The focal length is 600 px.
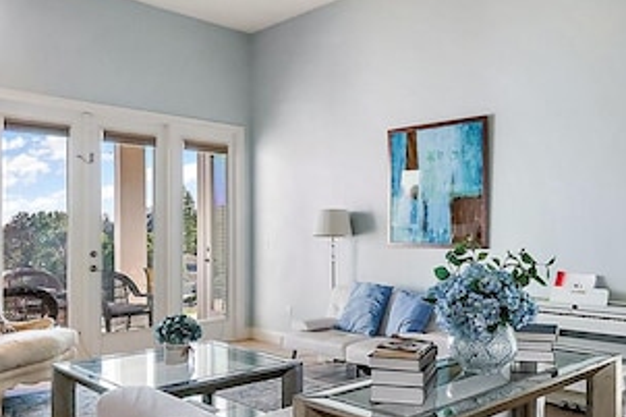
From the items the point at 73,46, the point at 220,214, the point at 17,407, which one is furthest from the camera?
the point at 220,214

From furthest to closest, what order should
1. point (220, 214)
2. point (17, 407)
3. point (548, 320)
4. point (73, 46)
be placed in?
1. point (220, 214)
2. point (73, 46)
3. point (17, 407)
4. point (548, 320)

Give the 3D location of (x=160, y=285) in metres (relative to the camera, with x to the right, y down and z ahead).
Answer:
(-1.45, 0.76, 6.15)

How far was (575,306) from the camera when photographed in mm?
3670

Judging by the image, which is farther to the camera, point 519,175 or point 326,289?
point 326,289

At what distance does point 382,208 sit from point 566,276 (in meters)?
1.90

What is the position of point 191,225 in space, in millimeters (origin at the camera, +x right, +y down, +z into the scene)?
(-1200, 177, 6393)

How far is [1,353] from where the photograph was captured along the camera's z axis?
4063 millimetres

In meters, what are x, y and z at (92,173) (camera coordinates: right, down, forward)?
(-1.95, -0.31, 5.77)

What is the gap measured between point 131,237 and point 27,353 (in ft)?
6.45

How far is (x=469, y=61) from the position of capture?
15.1ft

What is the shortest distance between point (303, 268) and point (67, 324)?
7.04 feet

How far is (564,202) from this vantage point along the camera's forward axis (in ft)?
12.9

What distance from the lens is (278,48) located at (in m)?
6.43

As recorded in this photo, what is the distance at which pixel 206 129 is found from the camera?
6491 millimetres

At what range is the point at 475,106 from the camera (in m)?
4.53

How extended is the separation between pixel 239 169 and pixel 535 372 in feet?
16.6

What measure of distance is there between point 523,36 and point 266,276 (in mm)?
3640

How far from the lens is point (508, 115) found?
4.30 metres

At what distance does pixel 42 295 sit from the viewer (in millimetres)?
5474

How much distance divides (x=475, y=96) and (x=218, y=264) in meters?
3.35

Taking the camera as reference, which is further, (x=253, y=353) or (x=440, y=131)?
(x=440, y=131)
